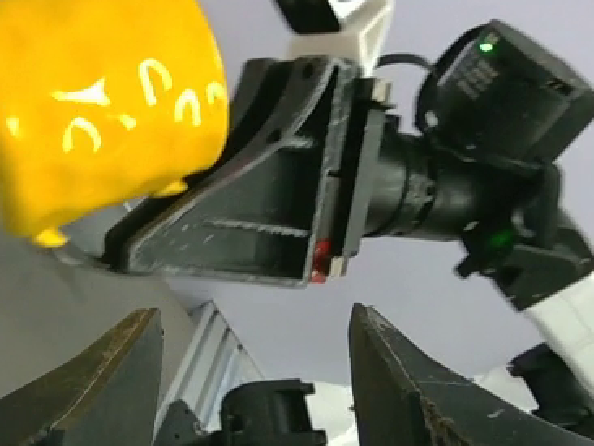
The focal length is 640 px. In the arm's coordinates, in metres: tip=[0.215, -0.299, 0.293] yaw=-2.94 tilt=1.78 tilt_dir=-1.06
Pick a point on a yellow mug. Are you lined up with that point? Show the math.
Yellow mug: at (75, 80)
Going straight down, the gripper lands: left of the image
Gap right in the image ≈ -0.063 m (as if seen from straight overhead; perspective puts the point's pixel right of the landing spot)
Gap up in the image ≈ 0.075 m
Image right, in the arm's axes = (cos(yaw), sin(yaw)) = (cos(-2.94), sin(-2.94)) = (-0.980, -0.200)
Image up, in the arm's axes = (-sin(yaw), cos(yaw)) = (0.200, -0.980)
Move = gap right * image right + gap up * image up = -0.063 * (-0.980, -0.200) + 0.075 * (0.200, -0.980) = (0.077, -0.061) m
New position = tip + move = (0.215, -0.299) + (0.077, -0.061) = (0.292, -0.360) m
Distance to move = sqrt(0.077^2 + (-0.061)^2) = 0.098 m
Lined up (within 0.02 m)? 0.098 >= 0.02, so no
